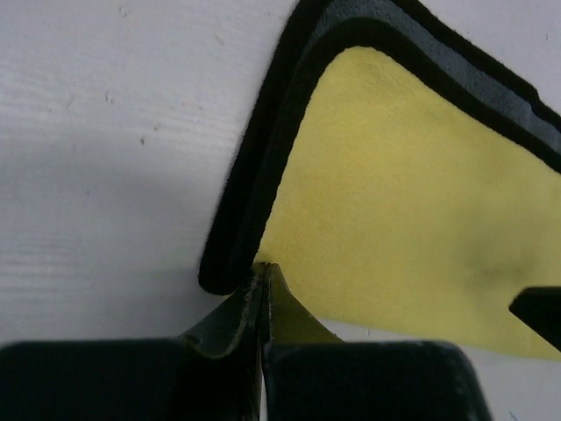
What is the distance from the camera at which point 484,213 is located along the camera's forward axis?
20.3cm

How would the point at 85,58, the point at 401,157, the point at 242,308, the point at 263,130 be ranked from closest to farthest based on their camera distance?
the point at 242,308 → the point at 85,58 → the point at 263,130 → the point at 401,157

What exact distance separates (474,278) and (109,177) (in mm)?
206

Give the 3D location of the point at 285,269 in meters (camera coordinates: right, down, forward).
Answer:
(0.000, 0.026, 0.156)

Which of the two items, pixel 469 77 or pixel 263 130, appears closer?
pixel 263 130

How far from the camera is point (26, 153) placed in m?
0.114

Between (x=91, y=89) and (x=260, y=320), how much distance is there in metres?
0.099

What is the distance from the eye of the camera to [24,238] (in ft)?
0.385

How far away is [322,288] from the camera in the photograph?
0.166 m

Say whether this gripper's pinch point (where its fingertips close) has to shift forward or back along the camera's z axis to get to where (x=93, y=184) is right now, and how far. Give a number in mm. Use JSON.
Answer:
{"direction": "back", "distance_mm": 25}

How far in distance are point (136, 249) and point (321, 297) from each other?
0.087m

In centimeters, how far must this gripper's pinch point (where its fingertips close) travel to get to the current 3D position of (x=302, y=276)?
2.1

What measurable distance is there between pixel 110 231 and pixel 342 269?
105 millimetres

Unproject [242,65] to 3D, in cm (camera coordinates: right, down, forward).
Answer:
(-1.8, -6.0, 13.9)

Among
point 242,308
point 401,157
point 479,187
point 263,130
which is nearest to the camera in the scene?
point 242,308

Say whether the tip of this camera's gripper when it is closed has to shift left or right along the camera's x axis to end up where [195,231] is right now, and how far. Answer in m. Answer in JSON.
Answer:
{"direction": "left", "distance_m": 0.029}

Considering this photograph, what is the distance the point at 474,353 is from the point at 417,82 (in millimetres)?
176

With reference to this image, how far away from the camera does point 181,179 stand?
0.445 feet

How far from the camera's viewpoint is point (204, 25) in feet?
0.431

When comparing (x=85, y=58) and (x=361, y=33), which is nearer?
(x=85, y=58)

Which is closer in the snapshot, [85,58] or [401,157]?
[85,58]

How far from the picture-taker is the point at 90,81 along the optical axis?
119mm

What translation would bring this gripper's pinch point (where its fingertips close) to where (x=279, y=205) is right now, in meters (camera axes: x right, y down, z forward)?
(0.005, -0.028, 0.002)

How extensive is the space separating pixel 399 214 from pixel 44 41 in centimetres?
16.5

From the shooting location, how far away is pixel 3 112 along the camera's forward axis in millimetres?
111

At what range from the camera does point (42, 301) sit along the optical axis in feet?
0.401

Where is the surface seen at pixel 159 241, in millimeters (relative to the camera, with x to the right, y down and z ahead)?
(-50, 11, 135)
